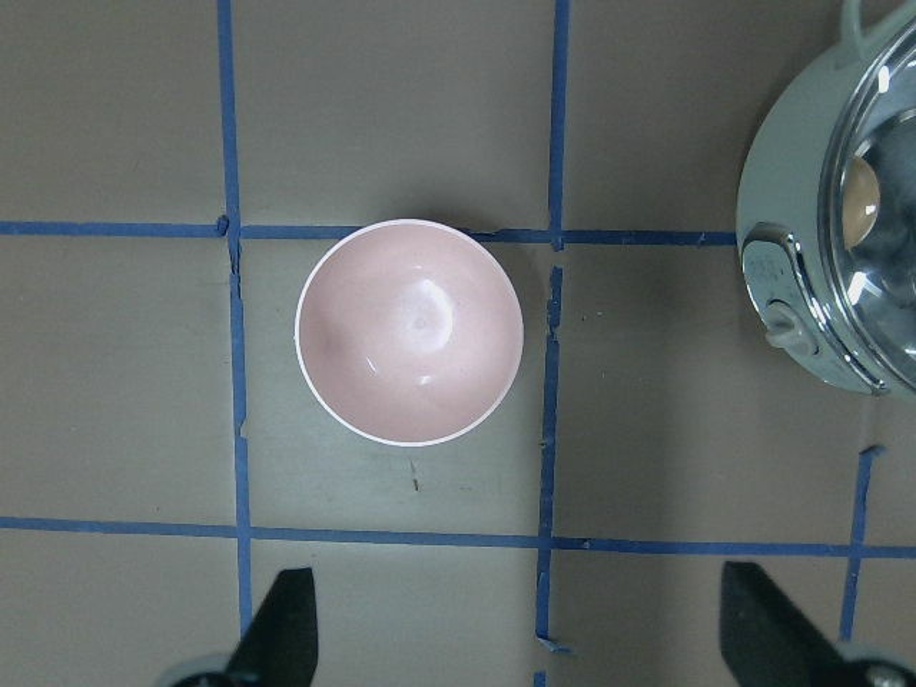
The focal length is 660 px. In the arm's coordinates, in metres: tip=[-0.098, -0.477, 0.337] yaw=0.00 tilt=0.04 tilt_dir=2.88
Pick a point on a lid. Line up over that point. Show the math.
Lid: at (869, 171)
Spot straight below the gripper: (499, 390)
Gap right in the picture ≈ 0.230 m
Gap up in the picture ≈ 0.132 m
Picture right, in the arm's axes = (cos(yaw), sin(yaw)) = (cos(0.00), sin(0.00)) = (1.000, 0.000)
Picture up, in the arm's axes = (-sin(yaw), cos(yaw)) = (0.000, 1.000)
Move = gap right × picture right + gap up × picture up = 0.230 × (1.000, 0.000) + 0.132 × (0.000, 1.000) = (0.230, 0.132) m
New position = tip + move = (-0.098, -0.477) + (0.230, 0.132) = (0.132, -0.345) m
Length of the move = √(0.230² + 0.132²) = 0.265 m
Already lined up (within 0.02 m)? 0.265 ≥ 0.02, so no
